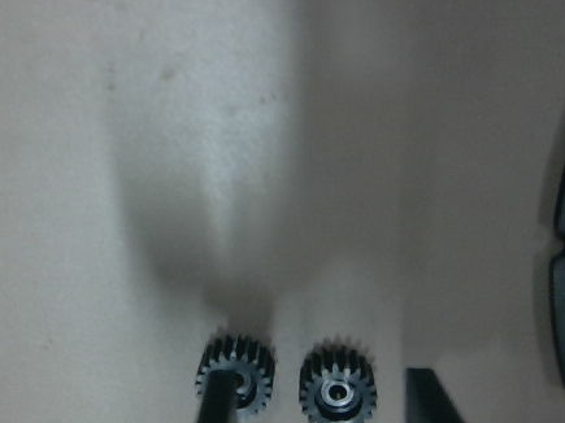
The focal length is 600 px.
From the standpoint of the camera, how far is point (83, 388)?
0.183 m

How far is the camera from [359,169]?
0.161 metres

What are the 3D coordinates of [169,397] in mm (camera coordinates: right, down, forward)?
(-34, 56, 183)

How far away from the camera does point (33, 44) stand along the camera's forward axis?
0.154 meters

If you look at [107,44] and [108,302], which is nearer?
[107,44]

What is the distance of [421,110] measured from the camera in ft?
0.510

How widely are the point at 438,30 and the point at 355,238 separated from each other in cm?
5.8

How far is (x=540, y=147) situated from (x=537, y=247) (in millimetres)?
28

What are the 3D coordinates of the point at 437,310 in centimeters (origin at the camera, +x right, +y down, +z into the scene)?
(4.4, 2.8, 17.2)

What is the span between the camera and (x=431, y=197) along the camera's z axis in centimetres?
16.2

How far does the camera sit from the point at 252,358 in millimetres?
171

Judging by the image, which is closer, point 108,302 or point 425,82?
point 425,82

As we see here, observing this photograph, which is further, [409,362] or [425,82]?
[409,362]

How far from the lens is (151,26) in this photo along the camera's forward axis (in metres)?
0.151

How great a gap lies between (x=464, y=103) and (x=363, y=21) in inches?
1.32

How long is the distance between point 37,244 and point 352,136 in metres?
0.093

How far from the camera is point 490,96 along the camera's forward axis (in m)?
0.154

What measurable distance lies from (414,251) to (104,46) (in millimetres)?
99

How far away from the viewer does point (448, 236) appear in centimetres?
16.5

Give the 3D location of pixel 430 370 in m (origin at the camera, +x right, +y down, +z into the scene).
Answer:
(0.042, 0.045, 0.174)

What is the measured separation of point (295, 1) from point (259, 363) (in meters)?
0.098
